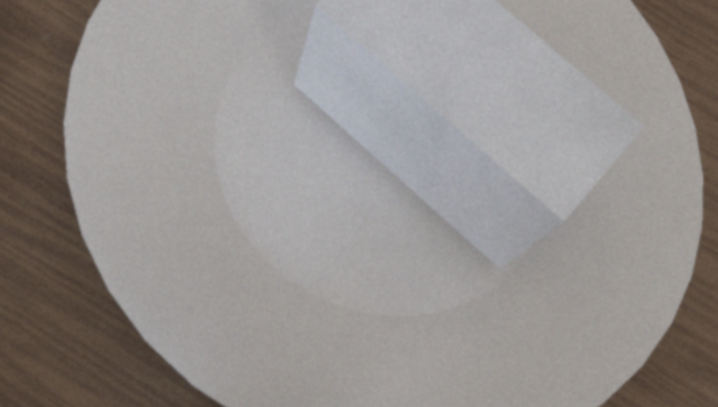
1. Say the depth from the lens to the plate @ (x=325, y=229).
203 millimeters, roughly.
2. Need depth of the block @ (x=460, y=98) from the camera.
Maybe 179 millimeters.
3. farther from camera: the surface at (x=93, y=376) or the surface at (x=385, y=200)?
That would be the surface at (x=385, y=200).
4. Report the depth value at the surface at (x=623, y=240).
It's about 211 millimeters away.
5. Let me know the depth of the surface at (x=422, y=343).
Around 194 millimeters.
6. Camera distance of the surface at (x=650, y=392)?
I'd say 211 millimeters.
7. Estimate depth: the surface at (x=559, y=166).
About 178 millimeters.
